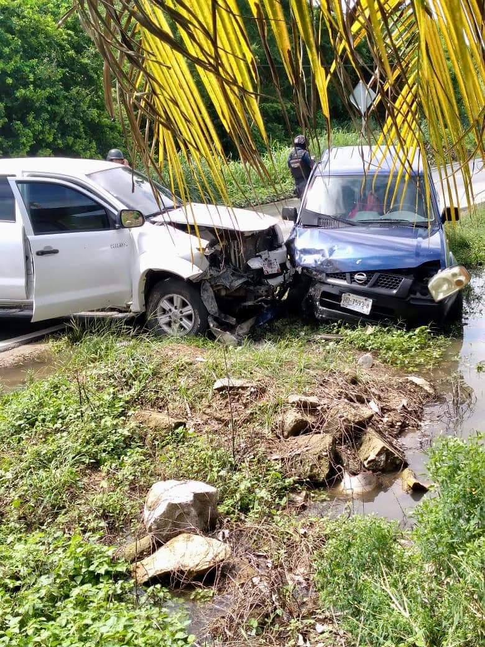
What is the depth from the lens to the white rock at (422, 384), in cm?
590.6
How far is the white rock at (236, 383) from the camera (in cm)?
528.9
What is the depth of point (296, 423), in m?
4.816
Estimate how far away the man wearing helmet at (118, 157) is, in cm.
959.4
